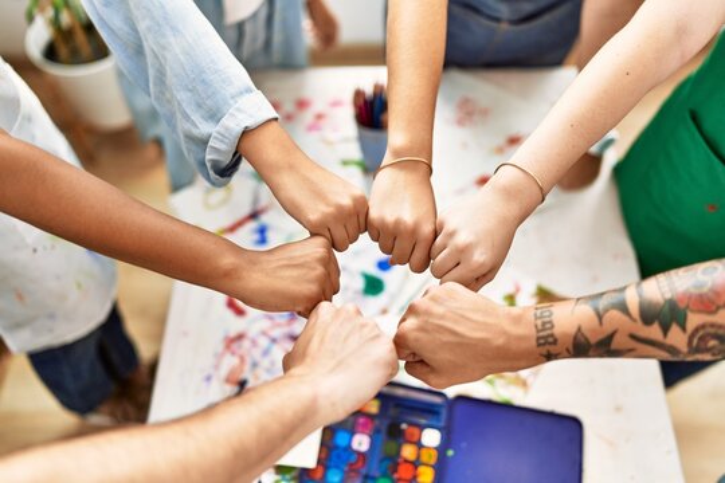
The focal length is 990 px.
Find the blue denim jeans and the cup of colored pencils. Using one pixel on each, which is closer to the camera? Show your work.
Blue denim jeans: at (87, 365), depth ≈ 231.3 cm
Cup of colored pencils: at (372, 125), depth ≈ 198.3 cm
Depths: 198.3 < 231.3
Answer: cup of colored pencils
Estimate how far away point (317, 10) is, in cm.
250.3
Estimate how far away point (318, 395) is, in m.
1.563
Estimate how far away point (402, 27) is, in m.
1.874
